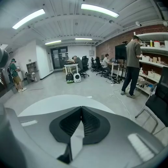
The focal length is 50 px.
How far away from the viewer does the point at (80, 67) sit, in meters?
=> 2.038 m
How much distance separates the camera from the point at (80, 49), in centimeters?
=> 371.6 cm
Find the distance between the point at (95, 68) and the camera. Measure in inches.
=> 127.3 in
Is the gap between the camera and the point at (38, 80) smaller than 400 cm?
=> yes
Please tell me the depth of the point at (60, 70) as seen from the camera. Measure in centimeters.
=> 425.5 cm
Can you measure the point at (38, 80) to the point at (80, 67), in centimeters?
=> 255.3 cm
